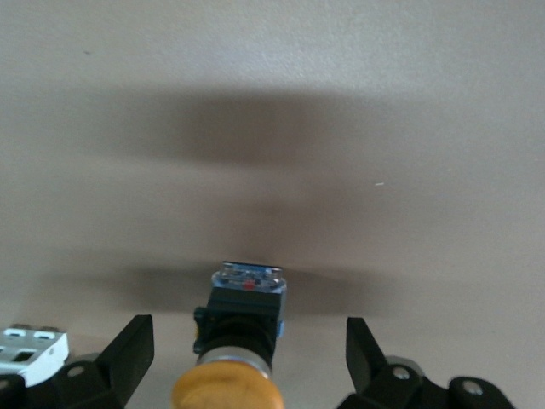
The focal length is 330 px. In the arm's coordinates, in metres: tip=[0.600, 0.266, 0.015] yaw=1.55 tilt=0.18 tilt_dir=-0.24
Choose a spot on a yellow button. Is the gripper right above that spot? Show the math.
Yellow button: pixel (238, 341)
Going straight down, the gripper lands at: (256, 302)
Offset right in the picture ≈ -0.001 m
Offset up in the picture ≈ 0.022 m, after correcting for the viewing angle (in raw pixels, the point is below the landing spot)
Picture right, in the arm's axes = (cos(yaw), sin(yaw)) = (cos(1.55), sin(1.55)) = (0.021, 1.000)
Picture up, in the arm's axes = (-sin(yaw), cos(yaw)) = (-1.000, 0.021)
Move = offset right × picture right + offset up × picture up = -0.001 × (0.021, 1.000) + 0.022 × (-1.000, 0.021) = (-0.022, -0.001) m
Target = tip + move = (0.600, 0.266) + (-0.022, -0.001) = (0.578, 0.265) m
Length of the move = √((-0.022)² + (-0.001)²) = 0.022 m
Lined up (within 0.02 m)? 0.022 ≥ 0.02, so no
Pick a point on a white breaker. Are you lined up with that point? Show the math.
White breaker: pixel (29, 344)
Going straight down, the gripper lands at: (256, 302)
Offset right in the picture ≈ -0.126 m
Offset up in the picture ≈ -0.020 m
Picture right, in the arm's axes = (cos(yaw), sin(yaw)) = (cos(1.55), sin(1.55)) = (0.021, 1.000)
Picture up, in the arm's axes = (-sin(yaw), cos(yaw)) = (-1.000, 0.021)
Move = offset right × picture right + offset up × picture up = -0.126 × (0.021, 1.000) + (-0.020) × (-1.000, 0.021) = (0.017, -0.126) m
Target = tip + move = (0.600, 0.266) + (0.017, -0.126) = (0.617, 0.140) m
Length of the move = √(0.017² + (-0.126)²) = 0.127 m
Lined up (within 0.02 m)? 0.127 ≥ 0.02, so no
